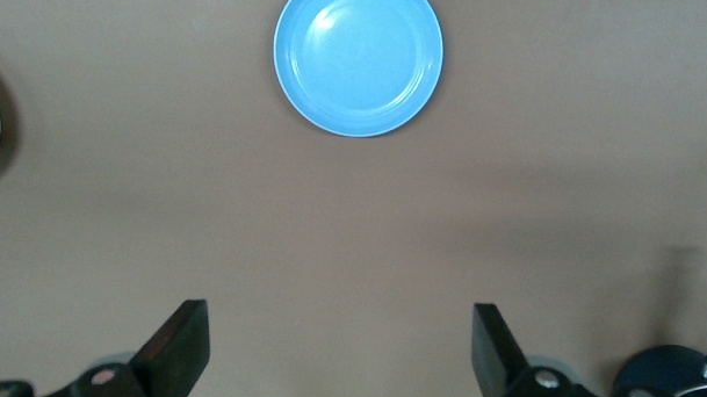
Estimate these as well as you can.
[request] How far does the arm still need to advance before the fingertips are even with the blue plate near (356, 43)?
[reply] 396 millimetres.
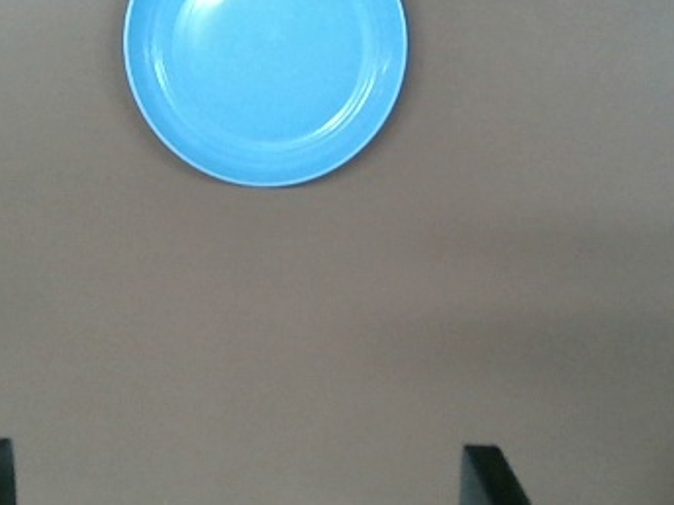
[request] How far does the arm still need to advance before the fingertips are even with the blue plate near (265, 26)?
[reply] 400 millimetres.
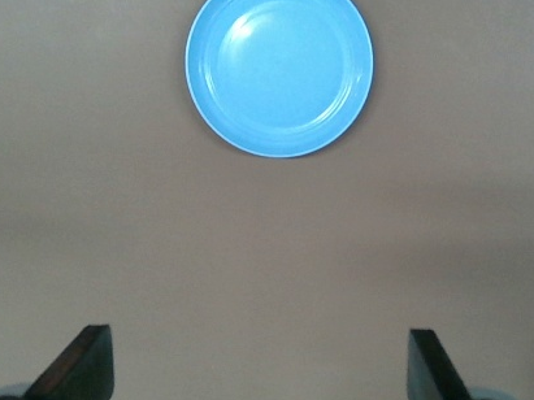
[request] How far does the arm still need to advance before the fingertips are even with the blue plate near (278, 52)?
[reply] 400 millimetres.
